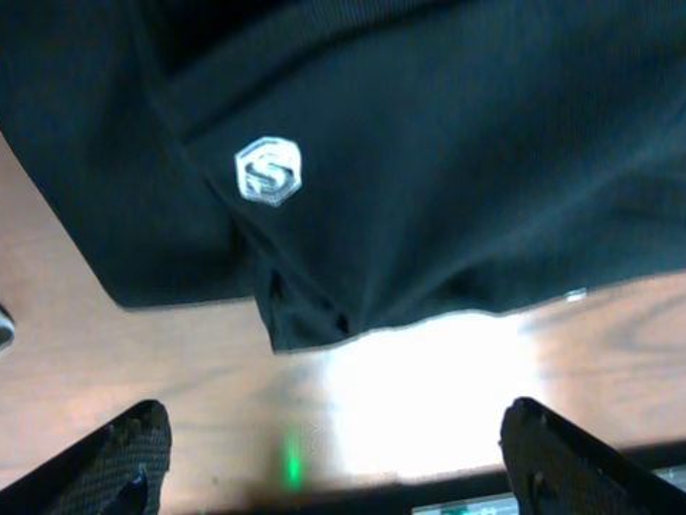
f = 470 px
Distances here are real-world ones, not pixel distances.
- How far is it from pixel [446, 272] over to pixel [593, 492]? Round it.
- I'd say 10 cm.
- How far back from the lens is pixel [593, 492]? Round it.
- The depth is 7 cm.
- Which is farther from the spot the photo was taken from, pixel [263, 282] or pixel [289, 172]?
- pixel [263, 282]
